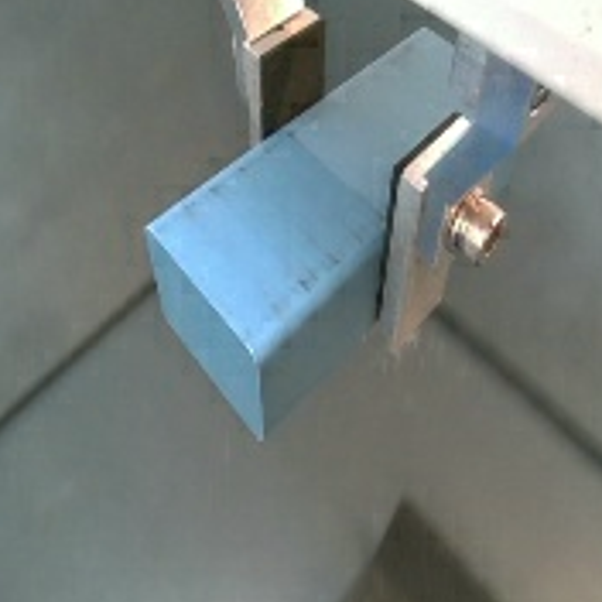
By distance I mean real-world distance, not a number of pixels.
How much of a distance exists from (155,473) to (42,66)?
24.2 cm

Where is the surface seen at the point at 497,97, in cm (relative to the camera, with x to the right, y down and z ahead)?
(3.7, -2.9, 10.3)

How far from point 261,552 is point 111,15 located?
1.073 ft

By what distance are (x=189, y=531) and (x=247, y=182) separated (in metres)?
0.26

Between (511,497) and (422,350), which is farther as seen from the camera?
(422,350)

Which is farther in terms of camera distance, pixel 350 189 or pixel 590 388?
pixel 590 388

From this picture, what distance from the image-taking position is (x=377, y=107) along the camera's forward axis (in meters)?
0.15

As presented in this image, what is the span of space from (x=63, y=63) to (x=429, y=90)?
34.7cm

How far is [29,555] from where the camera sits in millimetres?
353

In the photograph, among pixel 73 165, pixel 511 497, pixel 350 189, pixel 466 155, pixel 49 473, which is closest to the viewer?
pixel 466 155

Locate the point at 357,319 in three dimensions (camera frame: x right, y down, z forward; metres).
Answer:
(0.014, 0.004, 0.135)

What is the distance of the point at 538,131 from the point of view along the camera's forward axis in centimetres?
37.8

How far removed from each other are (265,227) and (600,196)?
30.7cm

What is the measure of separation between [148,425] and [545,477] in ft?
0.92

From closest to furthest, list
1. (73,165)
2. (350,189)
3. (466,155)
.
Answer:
(466,155) < (350,189) < (73,165)

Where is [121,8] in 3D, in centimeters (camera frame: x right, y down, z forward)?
(-14.1, -17.2, 43.4)

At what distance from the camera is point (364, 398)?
391 mm

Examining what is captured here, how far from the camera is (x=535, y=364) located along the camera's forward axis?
374mm

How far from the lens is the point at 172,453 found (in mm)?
382

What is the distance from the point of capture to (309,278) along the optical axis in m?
0.12

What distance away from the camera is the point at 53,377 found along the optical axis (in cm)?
41.9

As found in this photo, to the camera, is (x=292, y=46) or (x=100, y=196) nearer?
(x=292, y=46)

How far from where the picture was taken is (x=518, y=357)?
0.38m
